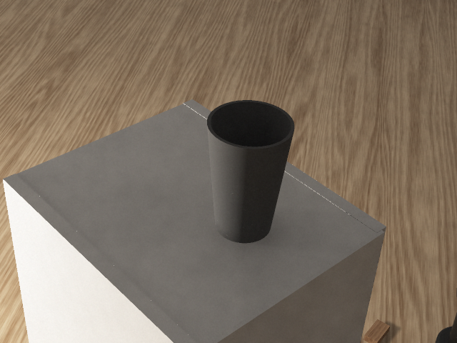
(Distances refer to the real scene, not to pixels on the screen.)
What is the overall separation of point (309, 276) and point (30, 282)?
30.7 cm

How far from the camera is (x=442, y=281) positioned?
1.480 meters

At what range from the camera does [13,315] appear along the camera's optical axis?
136.1 centimetres

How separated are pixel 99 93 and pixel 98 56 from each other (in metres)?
0.189

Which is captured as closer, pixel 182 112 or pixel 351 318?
pixel 351 318

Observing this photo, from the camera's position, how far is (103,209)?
715mm

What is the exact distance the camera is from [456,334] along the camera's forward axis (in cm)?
127.8

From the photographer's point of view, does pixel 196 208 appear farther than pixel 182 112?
No

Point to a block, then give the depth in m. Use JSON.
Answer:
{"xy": [376, 332], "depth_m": 1.351}

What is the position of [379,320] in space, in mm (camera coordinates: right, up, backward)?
(267, -263, -1374)

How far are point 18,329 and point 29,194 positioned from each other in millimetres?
681

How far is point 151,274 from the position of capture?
0.651 metres

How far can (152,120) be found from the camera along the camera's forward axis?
837mm

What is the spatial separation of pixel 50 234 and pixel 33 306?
0.497ft

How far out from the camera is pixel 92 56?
2.104 m

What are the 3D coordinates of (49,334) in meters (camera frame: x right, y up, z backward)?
(-0.188, -0.171, -0.817)

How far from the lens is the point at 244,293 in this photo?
0.639 meters

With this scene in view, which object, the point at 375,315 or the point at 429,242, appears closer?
the point at 375,315
